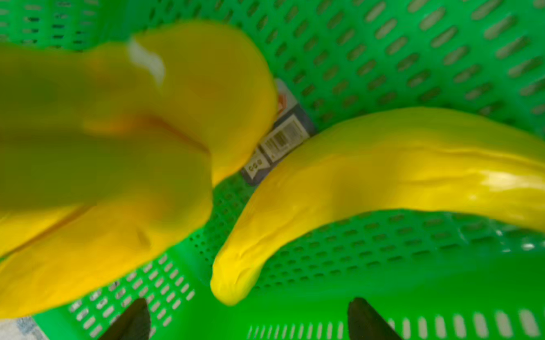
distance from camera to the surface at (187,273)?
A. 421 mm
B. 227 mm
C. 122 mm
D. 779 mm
B.
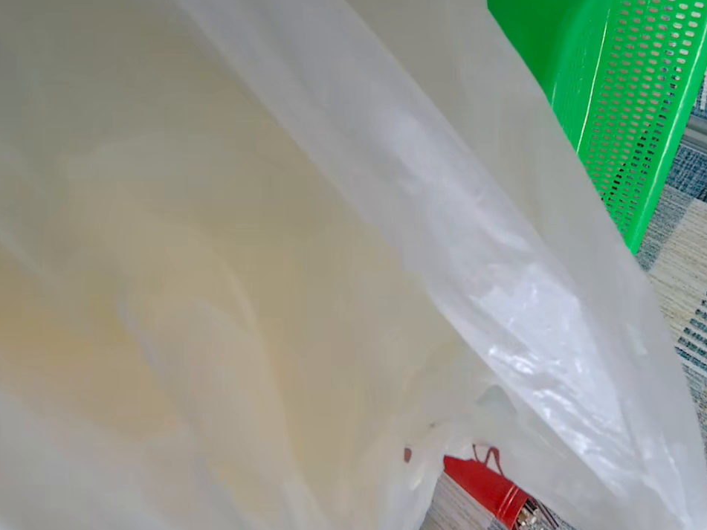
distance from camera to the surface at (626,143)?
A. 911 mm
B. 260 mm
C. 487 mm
C.
